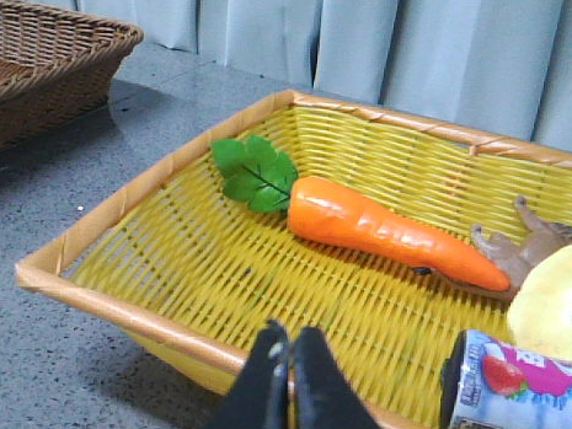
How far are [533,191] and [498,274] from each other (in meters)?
0.090

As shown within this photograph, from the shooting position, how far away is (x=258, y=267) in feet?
1.196

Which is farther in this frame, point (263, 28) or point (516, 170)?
point (263, 28)

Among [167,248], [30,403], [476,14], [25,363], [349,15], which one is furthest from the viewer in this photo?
[349,15]

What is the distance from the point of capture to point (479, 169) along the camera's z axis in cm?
42.0

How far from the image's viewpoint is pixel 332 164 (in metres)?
0.457

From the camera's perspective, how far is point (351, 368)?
30.2 centimetres

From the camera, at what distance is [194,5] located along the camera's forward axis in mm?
720

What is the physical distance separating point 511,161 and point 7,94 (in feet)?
1.140

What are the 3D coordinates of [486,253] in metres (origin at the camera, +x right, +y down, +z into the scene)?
(0.121, 0.024, 0.363)

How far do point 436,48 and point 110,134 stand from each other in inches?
13.32

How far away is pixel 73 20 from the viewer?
1.921 feet

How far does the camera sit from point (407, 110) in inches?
26.17

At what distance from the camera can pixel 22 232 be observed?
38.4 cm

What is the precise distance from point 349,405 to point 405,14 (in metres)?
0.597

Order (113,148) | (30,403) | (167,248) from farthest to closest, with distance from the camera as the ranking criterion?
(113,148) → (167,248) → (30,403)

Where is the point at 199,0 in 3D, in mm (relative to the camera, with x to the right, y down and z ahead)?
(-103, -255, 718)

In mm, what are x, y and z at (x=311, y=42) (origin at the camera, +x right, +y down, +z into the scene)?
(29, -190, 663)

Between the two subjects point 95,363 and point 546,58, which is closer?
point 95,363

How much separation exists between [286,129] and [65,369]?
0.779 feet

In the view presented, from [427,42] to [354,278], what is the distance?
0.353 m

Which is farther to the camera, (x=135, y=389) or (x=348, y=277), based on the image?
(x=348, y=277)

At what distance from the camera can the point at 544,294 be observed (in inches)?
12.58
